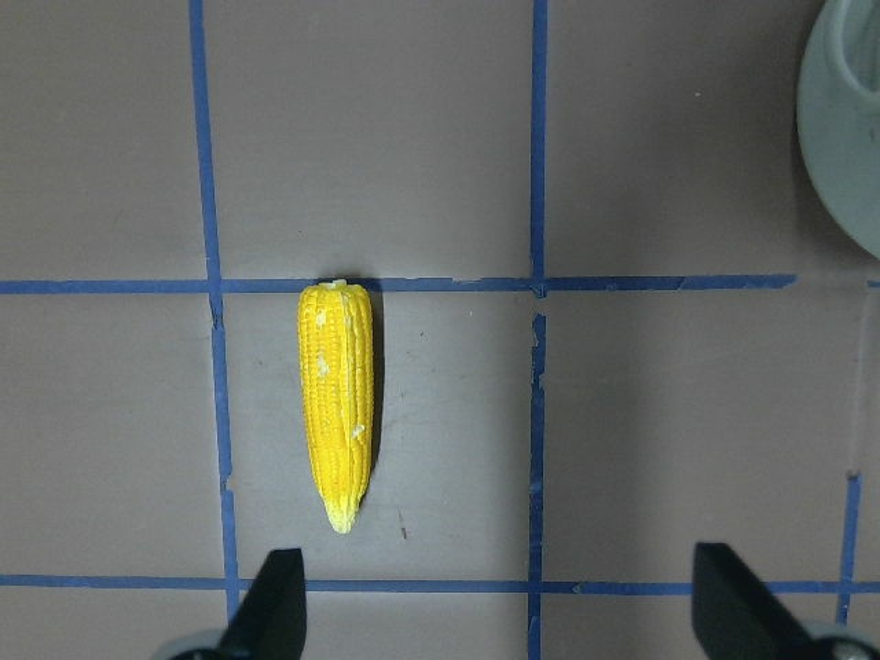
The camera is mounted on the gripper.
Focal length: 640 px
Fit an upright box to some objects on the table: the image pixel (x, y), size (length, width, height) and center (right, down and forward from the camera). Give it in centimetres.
- yellow toy corn: [334, 318], [18.3, 4.7, 4.7], [-7.0, 5.7, 46.1] cm

